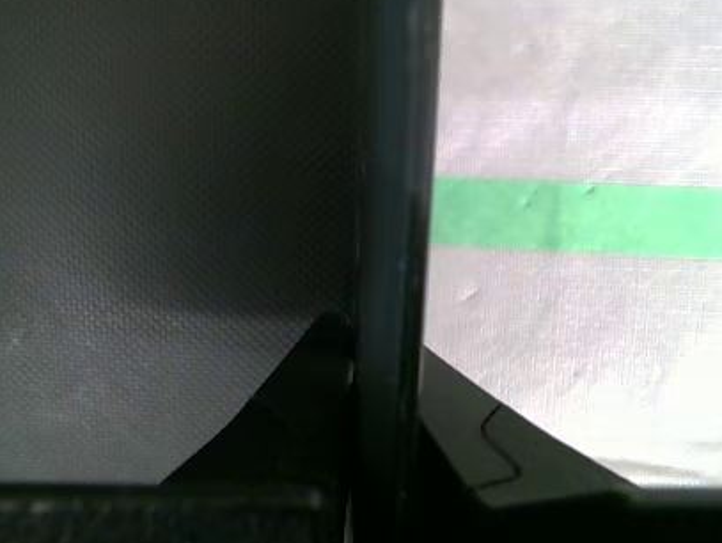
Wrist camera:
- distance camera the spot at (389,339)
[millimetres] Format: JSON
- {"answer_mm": 78}
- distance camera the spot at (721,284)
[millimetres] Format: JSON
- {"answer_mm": 198}
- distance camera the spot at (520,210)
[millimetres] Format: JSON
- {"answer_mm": 193}
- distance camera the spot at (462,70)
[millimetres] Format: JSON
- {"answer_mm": 186}
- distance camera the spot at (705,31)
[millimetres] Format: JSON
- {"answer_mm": 185}
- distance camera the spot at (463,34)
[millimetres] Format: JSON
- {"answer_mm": 184}
